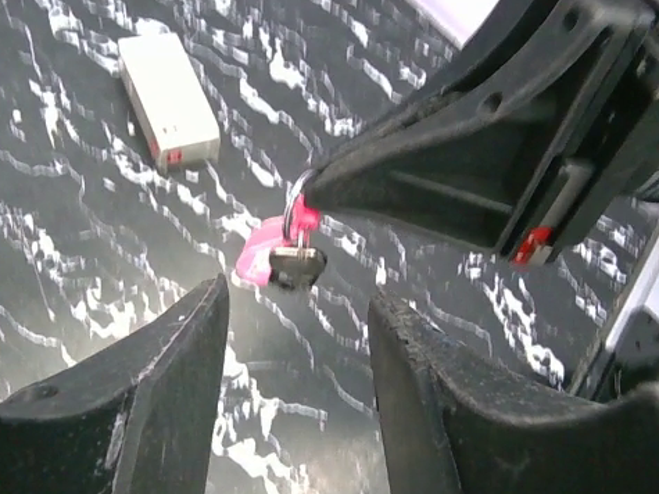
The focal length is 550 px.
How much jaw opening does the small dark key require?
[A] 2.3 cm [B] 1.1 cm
A
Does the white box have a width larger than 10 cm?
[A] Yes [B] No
B
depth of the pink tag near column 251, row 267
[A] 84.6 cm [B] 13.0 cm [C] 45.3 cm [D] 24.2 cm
D
